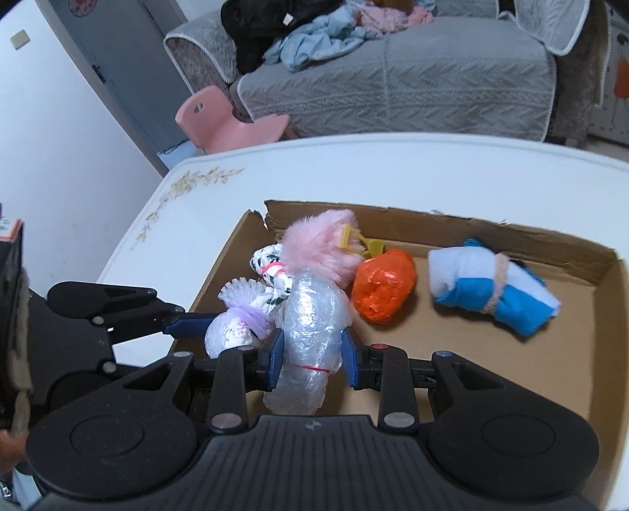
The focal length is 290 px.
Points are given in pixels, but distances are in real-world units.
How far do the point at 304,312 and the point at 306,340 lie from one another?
1.3 cm

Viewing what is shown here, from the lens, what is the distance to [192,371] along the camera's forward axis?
0.270 ft

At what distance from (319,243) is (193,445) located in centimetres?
13.5

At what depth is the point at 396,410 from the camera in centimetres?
6.2

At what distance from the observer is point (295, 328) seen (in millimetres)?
130

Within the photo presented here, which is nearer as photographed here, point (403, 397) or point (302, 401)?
point (403, 397)

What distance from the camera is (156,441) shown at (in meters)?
0.045

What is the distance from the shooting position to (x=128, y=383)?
2.59 inches

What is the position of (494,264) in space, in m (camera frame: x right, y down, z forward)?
(0.096, -0.005, 0.136)

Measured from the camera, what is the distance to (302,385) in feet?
0.410

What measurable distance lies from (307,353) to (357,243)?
7.8 cm

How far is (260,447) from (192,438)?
0.047 feet

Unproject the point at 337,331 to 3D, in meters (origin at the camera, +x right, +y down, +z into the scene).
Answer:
(0.009, 0.027, 0.130)

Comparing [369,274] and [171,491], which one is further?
[369,274]

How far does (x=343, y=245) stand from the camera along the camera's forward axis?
0.166 metres

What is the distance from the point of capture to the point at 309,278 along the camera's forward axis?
0.461 ft

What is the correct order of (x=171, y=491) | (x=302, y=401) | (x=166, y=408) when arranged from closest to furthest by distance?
(x=171, y=491), (x=166, y=408), (x=302, y=401)

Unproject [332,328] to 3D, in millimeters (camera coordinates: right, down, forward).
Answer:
(7, 25, 130)

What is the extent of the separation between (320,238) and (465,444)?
13.8 centimetres

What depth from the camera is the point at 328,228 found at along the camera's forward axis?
0.557ft

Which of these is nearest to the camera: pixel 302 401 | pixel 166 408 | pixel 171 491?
pixel 171 491

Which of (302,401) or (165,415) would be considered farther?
(302,401)
